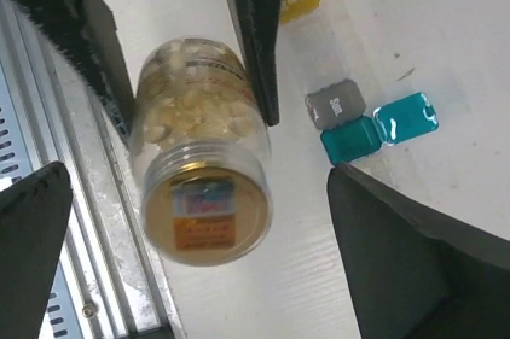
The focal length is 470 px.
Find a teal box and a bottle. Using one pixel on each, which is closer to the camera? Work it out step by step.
Teal box: pixel (352, 141), depth ≈ 34.2 cm
Bottle: pixel (198, 136), depth ≈ 14.3 cm
Depths: 14.3 < 34.2
Closer: bottle
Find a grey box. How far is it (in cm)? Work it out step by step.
Pixel: (336, 105)
Edges: (309, 115), (360, 95)
Apparent size = √((360 - 309)² + (115 - 95)²) = 55 px
Physical size ≈ 3.9 cm
Distance = focal length · physical size / apparent size = 470 · 3.9 / 55 = 33.3 cm
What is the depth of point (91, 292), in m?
0.402
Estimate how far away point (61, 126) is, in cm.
41.4
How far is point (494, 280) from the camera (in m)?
0.064
